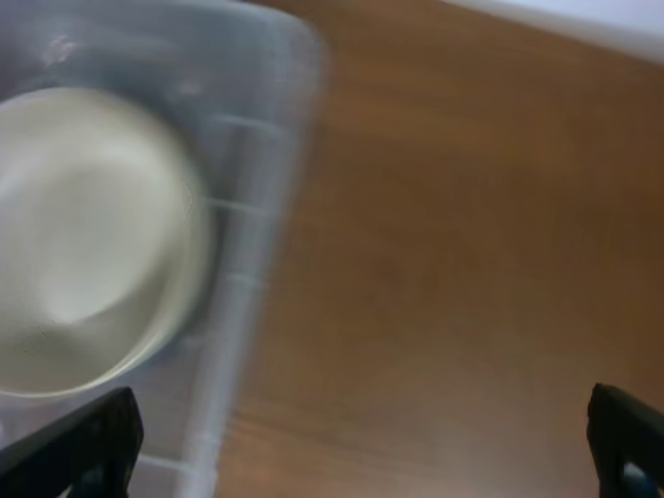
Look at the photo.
In camera coordinates, the surface at (197, 365) has a depth of 14.2 inches.
Looking through the camera, the surface at (352, 466) is about 13.6 inches away.
The segment joining the surface at (130, 82) and the surface at (316, 72) has a length of 6.4 inches.
The surface at (130, 82) is at a depth of 15.7 inches.
From where the picture was taken, the surface at (316, 72) is about 15.7 inches away.
In camera coordinates, the surface at (267, 332) has a depth of 14.3 inches.
